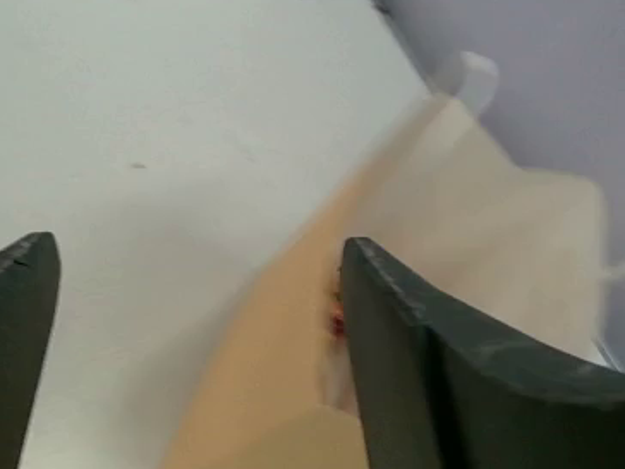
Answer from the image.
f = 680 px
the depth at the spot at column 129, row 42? 25.5 inches.
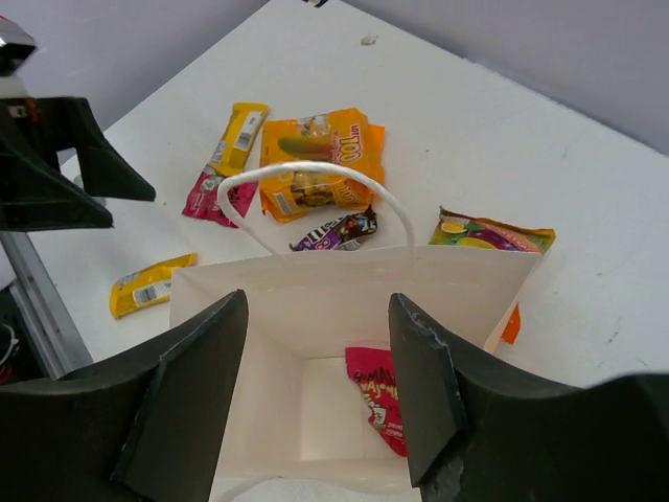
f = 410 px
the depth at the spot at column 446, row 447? 3.0 inches.
